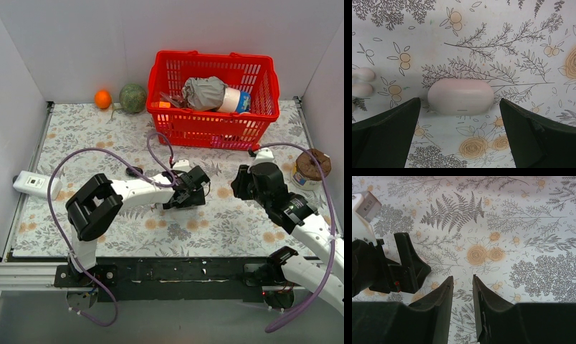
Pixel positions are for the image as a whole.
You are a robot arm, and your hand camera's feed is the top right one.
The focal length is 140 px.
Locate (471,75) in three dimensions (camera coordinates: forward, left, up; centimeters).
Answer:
(14.8, -1.1, 1.1)

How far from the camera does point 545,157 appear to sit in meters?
0.072

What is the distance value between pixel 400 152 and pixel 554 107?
18.8 centimetres

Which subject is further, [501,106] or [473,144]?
[473,144]

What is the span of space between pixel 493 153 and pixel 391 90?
0.163 m

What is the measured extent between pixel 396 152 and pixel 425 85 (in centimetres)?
6.8

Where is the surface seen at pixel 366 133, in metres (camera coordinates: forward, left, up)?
(0.067, 0.047, -0.024)

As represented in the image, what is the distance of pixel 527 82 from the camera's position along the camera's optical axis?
161 mm

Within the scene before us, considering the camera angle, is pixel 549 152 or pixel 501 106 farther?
pixel 501 106

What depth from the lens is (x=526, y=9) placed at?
0.130 meters

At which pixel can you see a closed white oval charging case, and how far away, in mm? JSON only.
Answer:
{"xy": [460, 96], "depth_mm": 130}

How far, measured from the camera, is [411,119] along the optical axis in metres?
0.127

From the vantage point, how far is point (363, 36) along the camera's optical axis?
12.1 cm

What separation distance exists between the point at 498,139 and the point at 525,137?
10.4 cm

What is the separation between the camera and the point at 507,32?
0.445 ft

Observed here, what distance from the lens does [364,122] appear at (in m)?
0.083

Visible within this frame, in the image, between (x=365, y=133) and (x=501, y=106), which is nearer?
(x=365, y=133)

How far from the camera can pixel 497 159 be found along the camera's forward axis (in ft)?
0.675
